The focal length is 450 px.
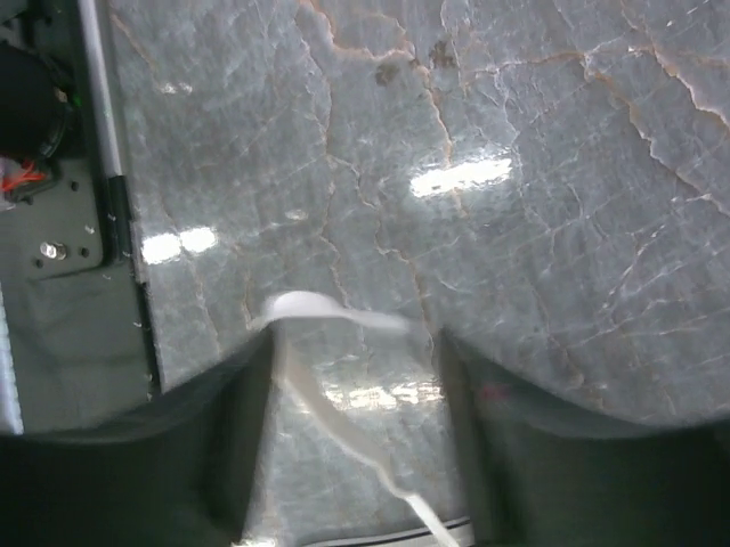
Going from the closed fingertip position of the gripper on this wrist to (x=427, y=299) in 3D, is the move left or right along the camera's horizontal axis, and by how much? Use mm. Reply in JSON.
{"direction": "right", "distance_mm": 31}

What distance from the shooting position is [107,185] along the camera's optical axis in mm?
263

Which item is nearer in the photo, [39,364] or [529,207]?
[529,207]

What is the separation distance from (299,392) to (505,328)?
10.8 centimetres

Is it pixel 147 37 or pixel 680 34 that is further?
pixel 147 37

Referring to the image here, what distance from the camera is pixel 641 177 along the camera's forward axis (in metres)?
0.173

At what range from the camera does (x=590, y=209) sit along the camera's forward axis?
0.590 feet

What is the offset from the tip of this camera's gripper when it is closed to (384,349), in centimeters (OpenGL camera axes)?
(1.2, -1.5, -6.3)

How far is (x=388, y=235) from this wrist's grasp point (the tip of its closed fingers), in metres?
0.073

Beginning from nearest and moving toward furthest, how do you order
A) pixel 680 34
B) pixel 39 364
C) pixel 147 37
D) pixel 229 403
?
pixel 229 403
pixel 680 34
pixel 147 37
pixel 39 364

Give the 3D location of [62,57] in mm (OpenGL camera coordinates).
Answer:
(-177, 128, -260)

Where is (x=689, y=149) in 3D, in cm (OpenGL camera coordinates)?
(12.4, 4.7, -16.7)

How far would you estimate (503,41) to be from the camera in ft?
0.617

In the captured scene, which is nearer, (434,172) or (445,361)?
(445,361)

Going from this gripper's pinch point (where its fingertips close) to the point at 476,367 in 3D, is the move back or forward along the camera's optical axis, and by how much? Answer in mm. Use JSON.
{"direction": "back", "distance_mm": 44}

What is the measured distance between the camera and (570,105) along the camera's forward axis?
0.180 metres

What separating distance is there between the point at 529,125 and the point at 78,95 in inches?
9.86

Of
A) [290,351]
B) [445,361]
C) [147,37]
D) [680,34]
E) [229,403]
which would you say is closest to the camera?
[229,403]

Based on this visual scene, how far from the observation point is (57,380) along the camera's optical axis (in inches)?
11.20

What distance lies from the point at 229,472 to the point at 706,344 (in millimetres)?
177

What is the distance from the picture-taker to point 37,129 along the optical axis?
0.804 feet

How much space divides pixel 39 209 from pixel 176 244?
10.0cm

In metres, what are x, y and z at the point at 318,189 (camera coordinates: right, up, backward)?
(-0.022, 0.042, -0.220)

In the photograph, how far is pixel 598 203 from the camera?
17.9 cm

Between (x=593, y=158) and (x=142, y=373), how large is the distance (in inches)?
10.29

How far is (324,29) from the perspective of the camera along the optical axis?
0.215m

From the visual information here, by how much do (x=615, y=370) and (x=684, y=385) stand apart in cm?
2.5
